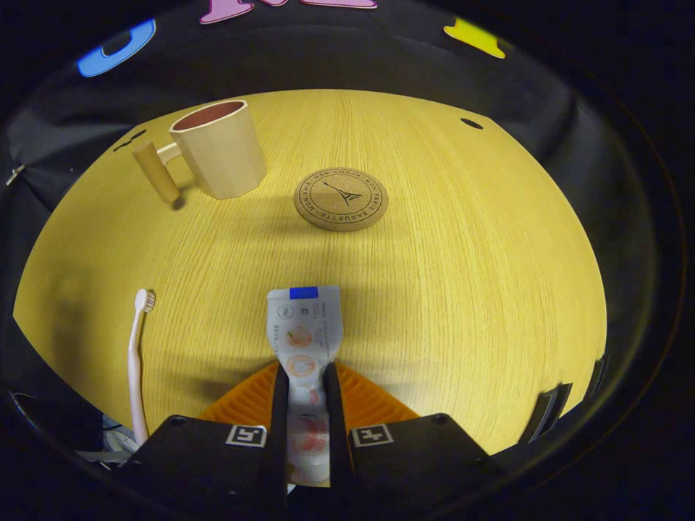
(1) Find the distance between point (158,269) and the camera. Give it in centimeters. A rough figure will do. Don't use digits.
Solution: Seventeen centimetres.
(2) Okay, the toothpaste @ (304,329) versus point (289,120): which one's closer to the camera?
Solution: The toothpaste @ (304,329).
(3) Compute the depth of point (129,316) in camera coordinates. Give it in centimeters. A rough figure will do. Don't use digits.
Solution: Fourteen centimetres.
